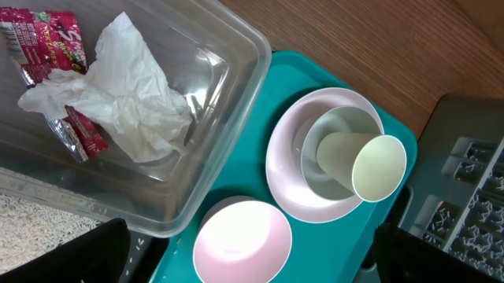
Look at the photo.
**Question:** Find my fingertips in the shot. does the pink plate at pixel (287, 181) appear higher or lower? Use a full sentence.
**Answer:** In the shot, the pink plate at pixel (287, 181) appears higher than the fingertips.

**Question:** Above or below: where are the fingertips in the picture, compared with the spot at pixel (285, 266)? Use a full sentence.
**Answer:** In the picture, the fingertips are above the spot at pixel (285, 266).

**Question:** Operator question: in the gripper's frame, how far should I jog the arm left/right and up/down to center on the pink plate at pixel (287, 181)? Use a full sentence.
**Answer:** The alignment correction needed for the pink plate at pixel (287, 181) in gripper coordinates is 0.047 meters to the right and 0.127 meters down.

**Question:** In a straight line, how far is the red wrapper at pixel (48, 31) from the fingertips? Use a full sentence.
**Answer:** The distance separating the red wrapper at pixel (48, 31) from the fingertips is 0.256 meters.

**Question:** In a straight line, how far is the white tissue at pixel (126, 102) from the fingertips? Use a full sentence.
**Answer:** The distance separating the white tissue at pixel (126, 102) from the fingertips is 0.202 meters.

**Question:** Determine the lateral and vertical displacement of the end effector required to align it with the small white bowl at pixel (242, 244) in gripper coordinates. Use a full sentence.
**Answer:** To center the small white bowl at pixel (242, 244) on the tool axis, the gripper moves 0.013 meters to the left and 0.199 meters down.

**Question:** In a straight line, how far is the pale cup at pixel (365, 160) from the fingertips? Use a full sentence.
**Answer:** The distance separating the pale cup at pixel (365, 160) from the fingertips is 0.218 meters.

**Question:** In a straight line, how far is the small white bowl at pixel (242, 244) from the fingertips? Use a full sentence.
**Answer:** The distance separating the small white bowl at pixel (242, 244) from the fingertips is 0.266 meters.

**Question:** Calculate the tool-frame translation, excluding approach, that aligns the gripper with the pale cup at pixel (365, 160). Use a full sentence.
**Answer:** The alignment correction needed for the pale cup at pixel (365, 160) in the gripper's frame is 0.122 meters to the right and 0.067 meters down.

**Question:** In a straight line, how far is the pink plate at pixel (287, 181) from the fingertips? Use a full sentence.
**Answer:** The distance separating the pink plate at pixel (287, 181) from the fingertips is 0.255 meters.

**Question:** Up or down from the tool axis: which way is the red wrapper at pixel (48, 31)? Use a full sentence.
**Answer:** To aim directly at the red wrapper at pixel (48, 31), the end effector must shift, in its own frame, up.

